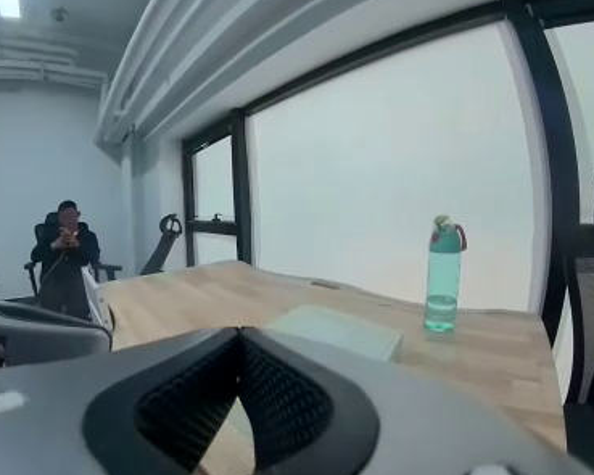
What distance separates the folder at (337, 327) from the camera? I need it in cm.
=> 49 cm
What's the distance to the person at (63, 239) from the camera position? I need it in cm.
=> 138 cm
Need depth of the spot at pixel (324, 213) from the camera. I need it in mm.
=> 1319 mm
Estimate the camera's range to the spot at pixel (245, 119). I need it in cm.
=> 159 cm
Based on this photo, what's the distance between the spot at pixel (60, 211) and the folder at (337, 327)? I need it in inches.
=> 92 in
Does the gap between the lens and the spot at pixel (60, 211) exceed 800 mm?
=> yes
